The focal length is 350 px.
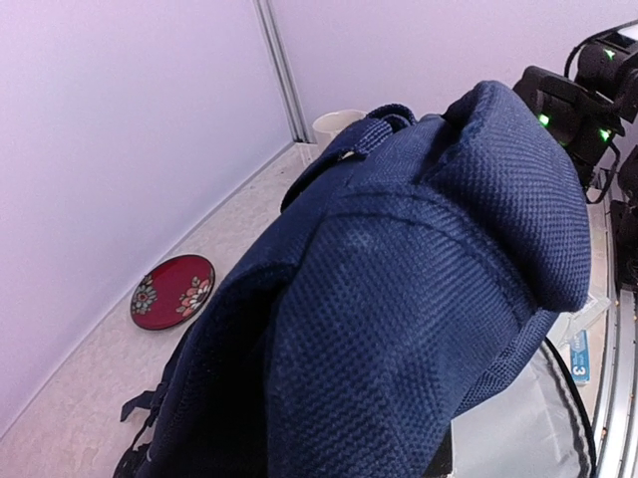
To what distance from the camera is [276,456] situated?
0.153ft

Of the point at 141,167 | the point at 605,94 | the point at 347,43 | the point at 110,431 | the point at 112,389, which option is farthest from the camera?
the point at 347,43

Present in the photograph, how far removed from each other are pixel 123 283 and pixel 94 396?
0.230 metres

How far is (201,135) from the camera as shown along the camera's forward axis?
26.32 inches

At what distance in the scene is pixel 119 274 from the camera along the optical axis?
570mm

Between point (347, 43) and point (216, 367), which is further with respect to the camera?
point (347, 43)

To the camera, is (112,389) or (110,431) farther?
(112,389)

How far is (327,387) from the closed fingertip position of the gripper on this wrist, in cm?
5.6

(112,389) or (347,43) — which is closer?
(112,389)

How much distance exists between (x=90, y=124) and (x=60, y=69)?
0.360 feet

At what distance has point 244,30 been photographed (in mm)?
684

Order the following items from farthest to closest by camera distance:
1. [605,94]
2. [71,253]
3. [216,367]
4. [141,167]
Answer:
[141,167] → [71,253] → [605,94] → [216,367]

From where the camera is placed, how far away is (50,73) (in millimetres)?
385

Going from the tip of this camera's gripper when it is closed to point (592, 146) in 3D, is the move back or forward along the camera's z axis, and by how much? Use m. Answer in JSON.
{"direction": "forward", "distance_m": 0.184}

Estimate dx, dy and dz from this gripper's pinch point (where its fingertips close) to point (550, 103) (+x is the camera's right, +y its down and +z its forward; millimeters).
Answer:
(222, -183, 178)

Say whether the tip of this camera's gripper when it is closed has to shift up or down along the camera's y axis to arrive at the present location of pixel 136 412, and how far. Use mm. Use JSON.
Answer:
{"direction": "down", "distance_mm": 180}

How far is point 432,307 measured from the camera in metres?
0.050

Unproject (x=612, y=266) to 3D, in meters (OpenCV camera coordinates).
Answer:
(0.417, 0.038, 0.380)

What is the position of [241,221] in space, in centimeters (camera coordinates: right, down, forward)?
(-14.9, -3.4, 66.0)

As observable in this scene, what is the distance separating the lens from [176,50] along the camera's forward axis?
1.857 feet

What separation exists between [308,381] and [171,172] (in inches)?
26.11

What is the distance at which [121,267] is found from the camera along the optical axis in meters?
0.573

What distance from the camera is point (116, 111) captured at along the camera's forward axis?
50.2cm

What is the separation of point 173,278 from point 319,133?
344 mm

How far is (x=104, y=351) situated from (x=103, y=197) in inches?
10.07

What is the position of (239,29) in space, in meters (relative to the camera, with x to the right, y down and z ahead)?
(-0.178, -0.466, 0.673)

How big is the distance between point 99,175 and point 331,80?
1.791 ft
